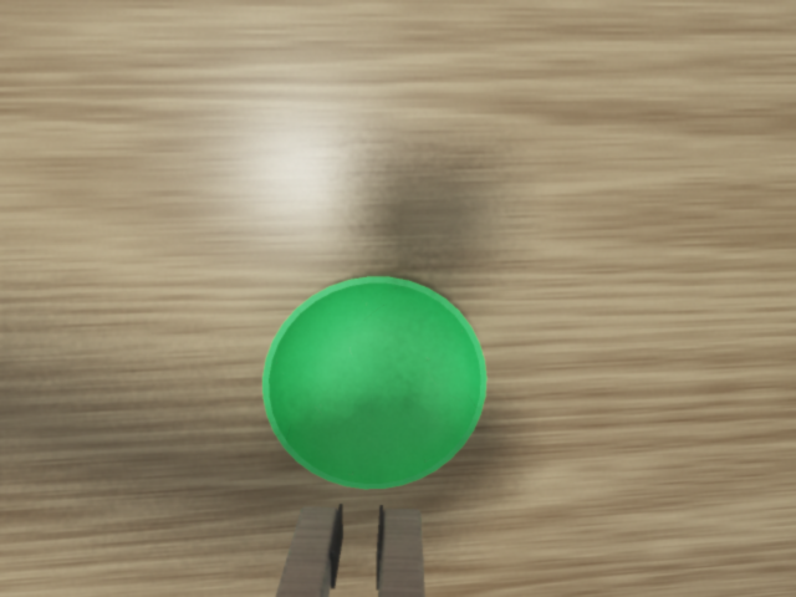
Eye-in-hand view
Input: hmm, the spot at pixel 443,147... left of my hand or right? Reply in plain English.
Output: For the spot at pixel 443,147, it's right.
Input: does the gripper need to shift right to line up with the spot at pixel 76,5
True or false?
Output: false
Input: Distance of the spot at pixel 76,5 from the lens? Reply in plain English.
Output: Depth: 24.1 centimetres.
